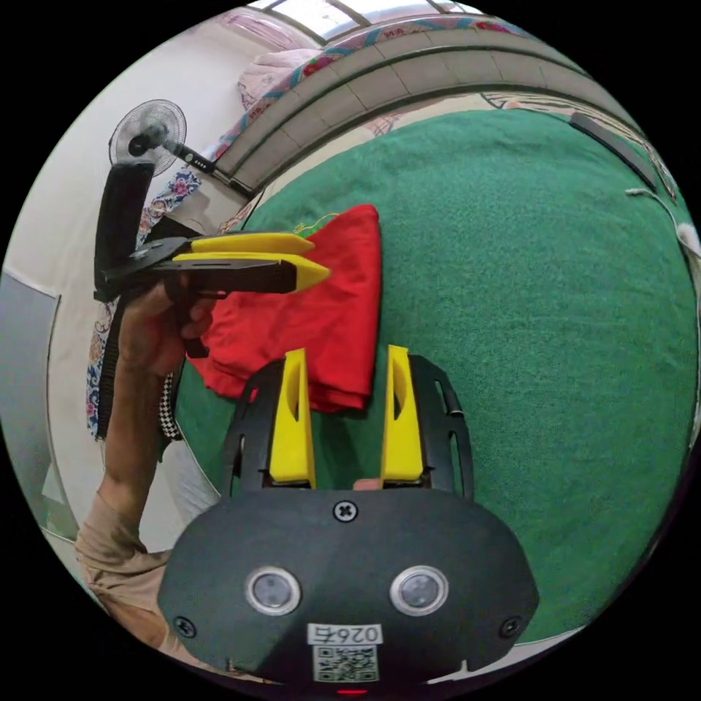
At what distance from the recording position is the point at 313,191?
350 millimetres

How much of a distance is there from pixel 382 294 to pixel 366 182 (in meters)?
0.235

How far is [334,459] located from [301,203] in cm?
47.6

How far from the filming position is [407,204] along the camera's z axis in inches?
8.28

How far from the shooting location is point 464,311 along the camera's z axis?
148mm

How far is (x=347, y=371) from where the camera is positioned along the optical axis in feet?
0.601

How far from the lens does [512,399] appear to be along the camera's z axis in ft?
0.375

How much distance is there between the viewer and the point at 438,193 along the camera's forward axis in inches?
7.38

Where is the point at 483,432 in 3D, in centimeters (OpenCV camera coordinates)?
(9.2, 5.6, 12.1)

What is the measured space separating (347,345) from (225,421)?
12.09 inches

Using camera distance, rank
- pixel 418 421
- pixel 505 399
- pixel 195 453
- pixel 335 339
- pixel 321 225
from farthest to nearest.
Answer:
pixel 195 453, pixel 321 225, pixel 335 339, pixel 505 399, pixel 418 421

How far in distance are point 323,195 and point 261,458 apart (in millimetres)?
437

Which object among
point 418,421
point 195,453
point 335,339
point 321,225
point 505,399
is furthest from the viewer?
point 195,453

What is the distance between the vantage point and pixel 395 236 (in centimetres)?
20.8

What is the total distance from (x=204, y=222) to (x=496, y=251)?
5.720ft

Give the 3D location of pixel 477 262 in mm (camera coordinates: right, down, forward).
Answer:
(108, -78, 148)

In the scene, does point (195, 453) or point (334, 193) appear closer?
point (334, 193)

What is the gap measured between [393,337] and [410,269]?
0.072 meters

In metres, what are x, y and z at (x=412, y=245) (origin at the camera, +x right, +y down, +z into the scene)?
(0.062, -0.112, 0.192)

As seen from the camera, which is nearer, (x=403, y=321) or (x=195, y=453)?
(x=403, y=321)

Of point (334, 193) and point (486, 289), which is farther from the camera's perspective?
point (334, 193)

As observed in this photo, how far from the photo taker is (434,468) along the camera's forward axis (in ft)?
0.199

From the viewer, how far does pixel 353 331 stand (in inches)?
7.48
